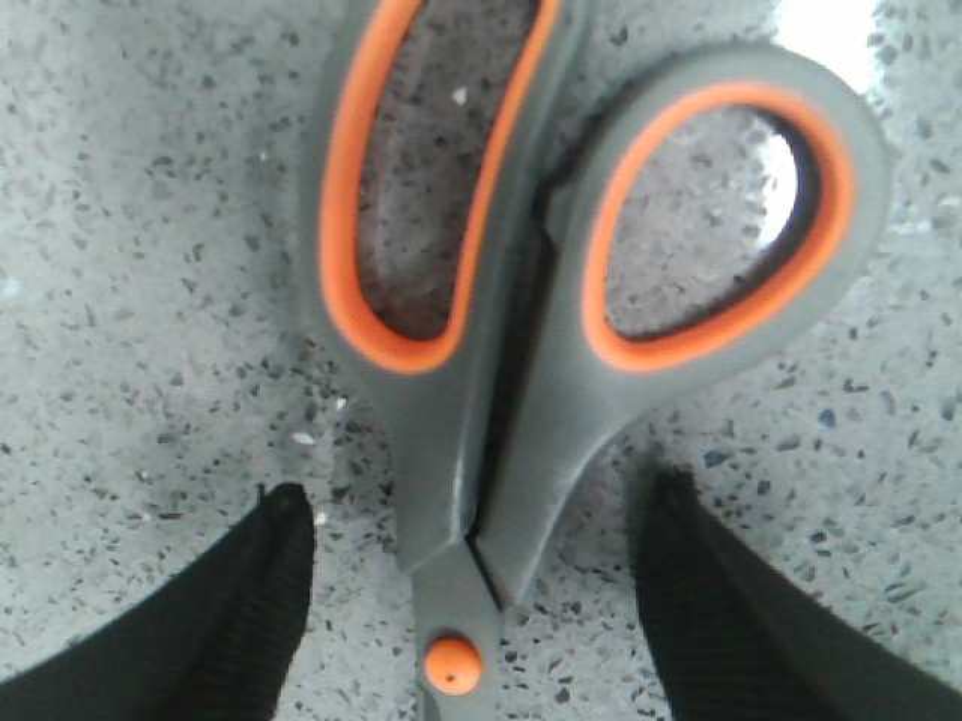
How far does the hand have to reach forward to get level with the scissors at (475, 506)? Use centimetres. 1.1
